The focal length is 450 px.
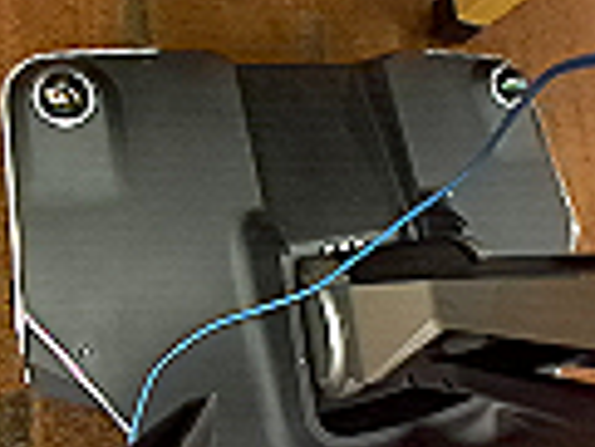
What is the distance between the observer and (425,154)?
0.545 metres

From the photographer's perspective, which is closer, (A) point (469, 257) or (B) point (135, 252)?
(A) point (469, 257)

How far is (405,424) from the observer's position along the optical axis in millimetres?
405

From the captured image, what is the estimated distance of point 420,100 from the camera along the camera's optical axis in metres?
0.561

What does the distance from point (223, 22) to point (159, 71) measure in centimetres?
39.6

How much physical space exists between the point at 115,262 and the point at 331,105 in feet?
1.045

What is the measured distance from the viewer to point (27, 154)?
38.8 centimetres

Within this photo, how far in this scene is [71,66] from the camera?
410 mm

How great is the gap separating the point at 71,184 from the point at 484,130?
49.0cm

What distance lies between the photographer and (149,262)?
396 mm

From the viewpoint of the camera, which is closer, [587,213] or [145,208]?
[145,208]

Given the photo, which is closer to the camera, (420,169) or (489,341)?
(489,341)

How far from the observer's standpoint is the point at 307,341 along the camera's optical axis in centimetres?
38.1

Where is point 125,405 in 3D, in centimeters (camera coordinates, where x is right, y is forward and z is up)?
(-14.2, 36.0, -15.0)

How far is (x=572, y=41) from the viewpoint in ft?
3.641

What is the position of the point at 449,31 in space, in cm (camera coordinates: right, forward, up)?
(31.1, 93.3, 39.4)

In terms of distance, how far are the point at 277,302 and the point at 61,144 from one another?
245 millimetres

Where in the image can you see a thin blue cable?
[267, 307]
